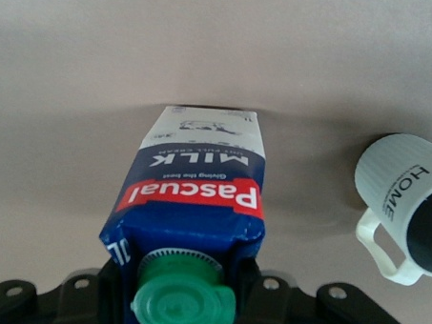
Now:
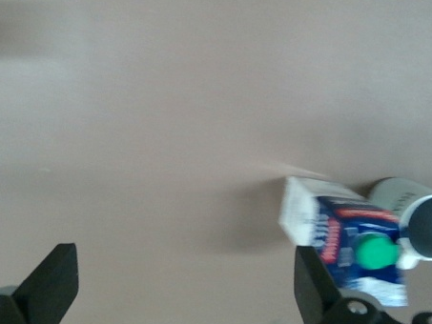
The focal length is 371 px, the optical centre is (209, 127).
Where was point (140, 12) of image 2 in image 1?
out of view
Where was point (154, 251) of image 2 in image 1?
[28, 227]
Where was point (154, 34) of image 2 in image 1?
out of view
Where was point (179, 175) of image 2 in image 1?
[55, 118]
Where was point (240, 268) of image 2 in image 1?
hidden
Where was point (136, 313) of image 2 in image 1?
hidden
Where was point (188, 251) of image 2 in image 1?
[79, 229]
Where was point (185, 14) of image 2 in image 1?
out of view
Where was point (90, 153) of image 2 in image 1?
out of view
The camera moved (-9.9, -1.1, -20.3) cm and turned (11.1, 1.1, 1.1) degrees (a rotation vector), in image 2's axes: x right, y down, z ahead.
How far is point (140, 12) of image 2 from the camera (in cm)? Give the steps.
Match in image 1: out of view, so can't triangulate
Depth ≈ 49.4 cm
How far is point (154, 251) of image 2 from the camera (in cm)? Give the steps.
Match in image 1: (28, 227)
Lens distortion: small
With the camera's turn undone = (28, 227) rotated by (-11.1, -1.1, -1.1) degrees = (7, 315)
Shift in x = 7 - 154 = -147 px
Pixels from centre = 7 - 209 = -202 px
Depth = (focal length · move right - pixels from centre · move ahead) / shift = (371 · (-9.9) - (-202) · (-20.3)) / (-147) = (-3672.9 - 4100.6) / (-147) = -7773.5 / (-147) = 52.9 cm
